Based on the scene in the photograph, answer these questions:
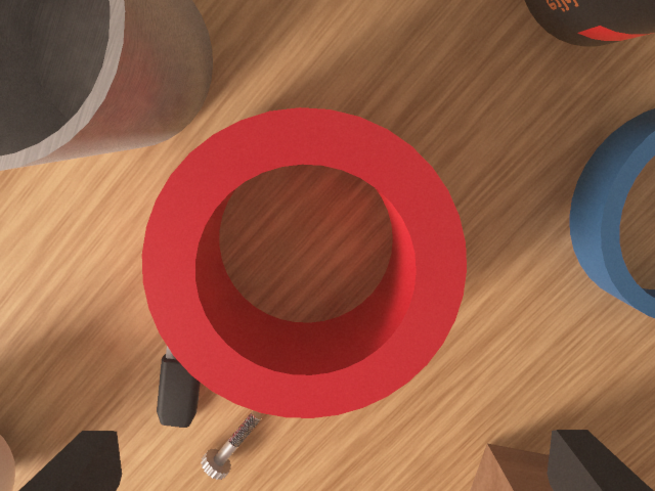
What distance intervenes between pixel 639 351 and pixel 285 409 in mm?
174

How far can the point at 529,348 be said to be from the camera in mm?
233

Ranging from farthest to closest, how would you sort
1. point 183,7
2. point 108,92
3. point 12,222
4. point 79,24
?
1. point 12,222
2. point 79,24
3. point 183,7
4. point 108,92

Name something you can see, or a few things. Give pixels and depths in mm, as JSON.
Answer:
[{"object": "plug", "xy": [176, 393], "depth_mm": 221}, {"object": "bolt", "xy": [219, 457], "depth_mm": 229}]

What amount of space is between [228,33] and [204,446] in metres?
0.188

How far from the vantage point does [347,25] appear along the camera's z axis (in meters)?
0.195

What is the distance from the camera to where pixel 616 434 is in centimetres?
24.7

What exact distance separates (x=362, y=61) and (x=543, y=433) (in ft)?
0.648

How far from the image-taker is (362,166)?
161 millimetres

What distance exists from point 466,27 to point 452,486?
0.713 feet

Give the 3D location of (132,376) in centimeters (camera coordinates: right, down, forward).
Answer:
(-9.1, 6.1, 22.8)

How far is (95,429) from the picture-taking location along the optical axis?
23.4 cm

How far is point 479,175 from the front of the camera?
0.212m

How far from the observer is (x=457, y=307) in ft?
0.572

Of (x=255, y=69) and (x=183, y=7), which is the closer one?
(x=183, y=7)

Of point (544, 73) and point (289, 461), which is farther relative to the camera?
point (289, 461)

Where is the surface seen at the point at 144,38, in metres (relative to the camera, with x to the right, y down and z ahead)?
(-0.043, -0.048, 0.115)

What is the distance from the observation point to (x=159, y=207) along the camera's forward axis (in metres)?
0.161
